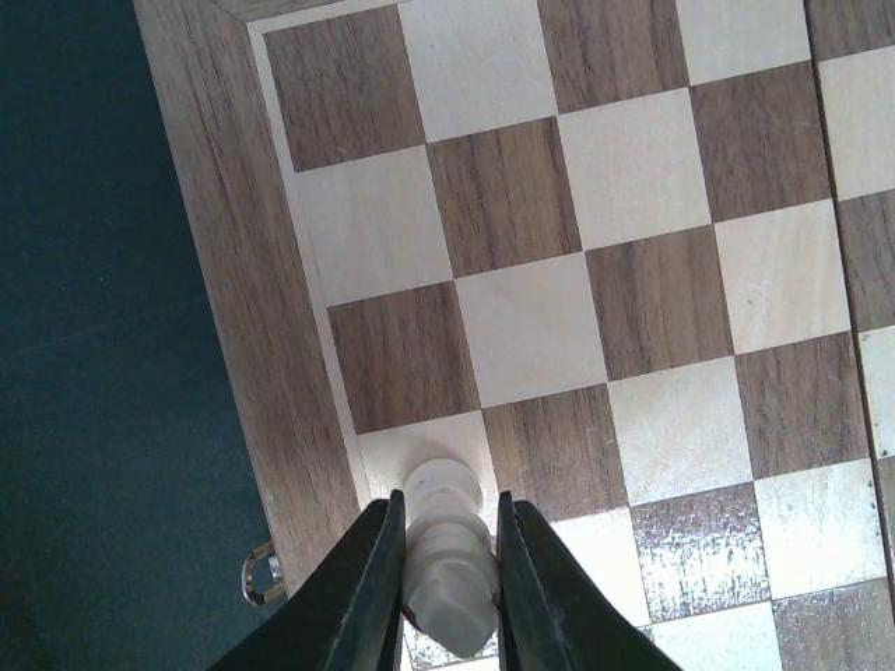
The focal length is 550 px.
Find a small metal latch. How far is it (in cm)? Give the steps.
Position in the image: (262, 552)
Edges: (253, 549), (267, 602)
Size in pixels = sqrt((267 - 253)^2 + (602 - 549)^2) = 55 px
Actual size ≈ 1.5 cm
Depth = focal length * actual size / size in pixels = 550 * 1.5 / 55 = 15.0 cm
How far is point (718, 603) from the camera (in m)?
0.131
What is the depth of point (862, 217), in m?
0.123
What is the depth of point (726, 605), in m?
0.132
